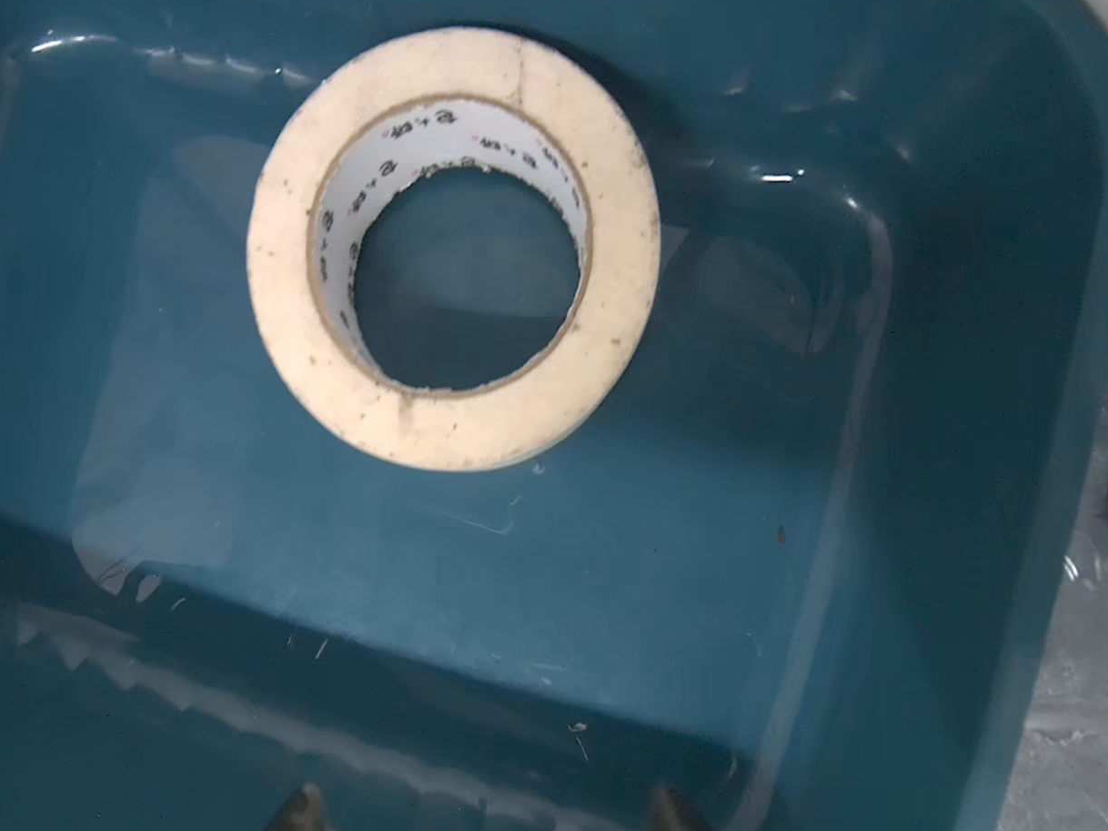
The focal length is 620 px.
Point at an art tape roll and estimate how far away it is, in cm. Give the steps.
Position in the image: (456, 97)
Edge pixels: (248, 249), (659, 249)
Apparent span = 659 − 248 = 411 px
Actual span ≈ 11.4 cm
Distance from the camera = focal length × actual span ÷ apparent span = 620 × 11.4 ÷ 411 = 17.2 cm
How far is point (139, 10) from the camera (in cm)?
21.2
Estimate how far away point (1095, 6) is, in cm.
12.5
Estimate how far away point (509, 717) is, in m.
0.21
